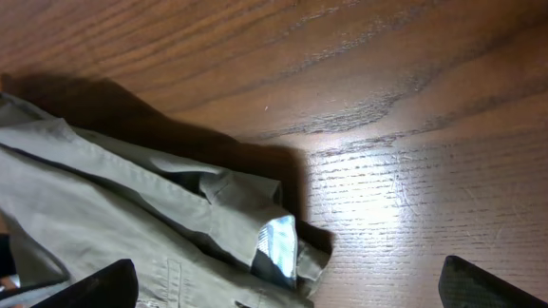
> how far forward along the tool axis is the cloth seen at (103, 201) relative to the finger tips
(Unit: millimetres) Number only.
111
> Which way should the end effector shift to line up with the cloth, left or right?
left
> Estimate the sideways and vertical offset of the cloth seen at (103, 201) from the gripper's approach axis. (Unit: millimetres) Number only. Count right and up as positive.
[-126, -36]
